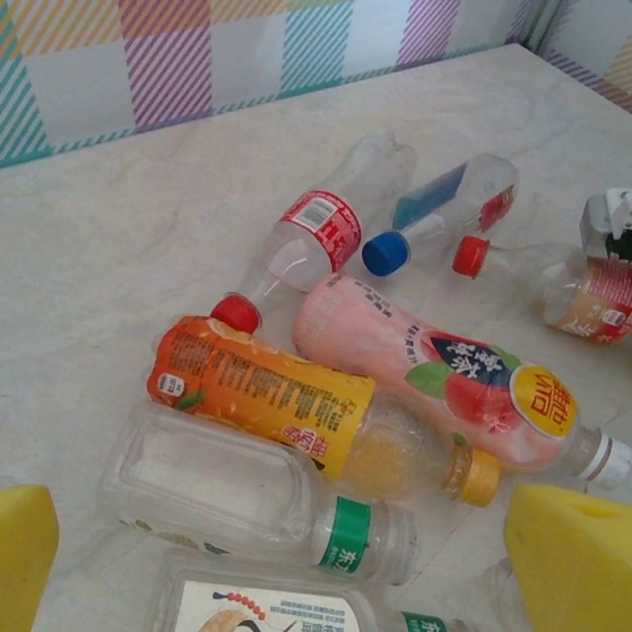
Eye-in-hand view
Question: Which should a helper touch first if told to work through the objects from right to left in this photo, the bottle near 461,203 or the red cap near 233,310?
Answer: the bottle

Question: Which side edge of the image is the bottle near 461,203 not close to, right or left?
Answer: left

